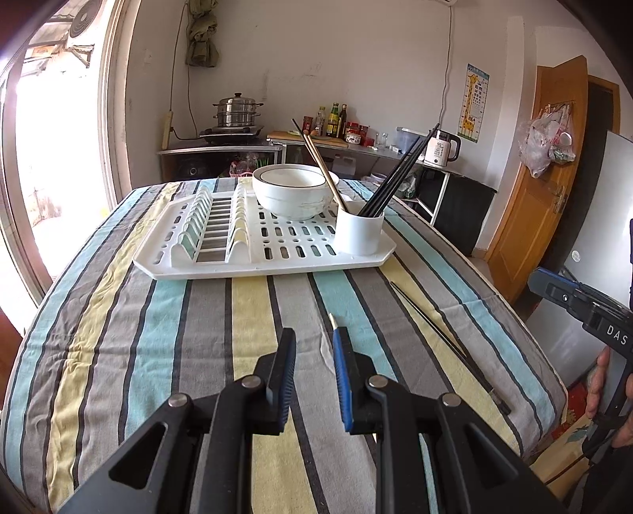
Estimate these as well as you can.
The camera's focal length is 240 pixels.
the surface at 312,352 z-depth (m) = 0.22
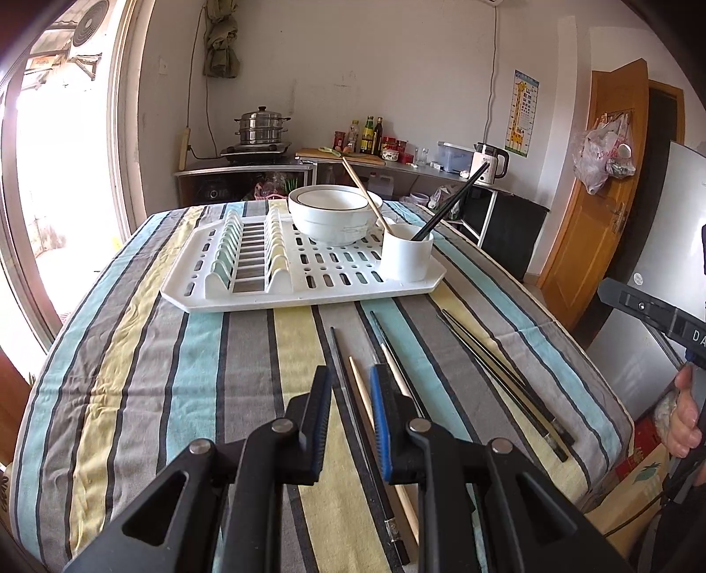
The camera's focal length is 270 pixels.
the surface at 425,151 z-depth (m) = 1.44
